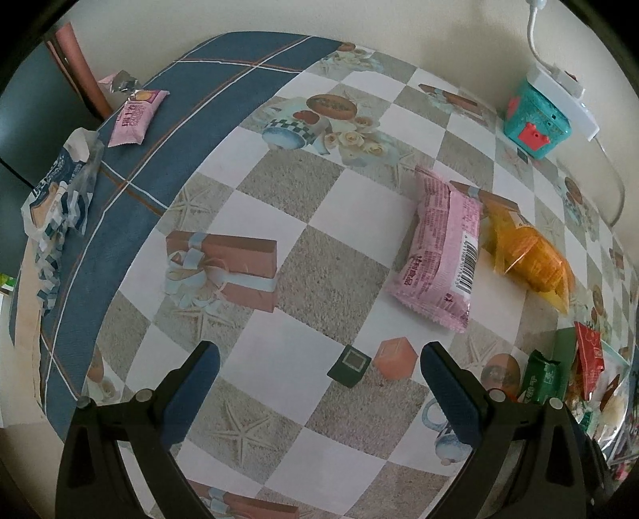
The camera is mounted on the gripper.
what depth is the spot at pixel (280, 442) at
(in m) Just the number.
0.134

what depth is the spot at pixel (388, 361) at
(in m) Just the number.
0.150

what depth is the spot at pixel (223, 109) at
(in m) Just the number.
0.205

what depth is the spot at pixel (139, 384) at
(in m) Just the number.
0.137

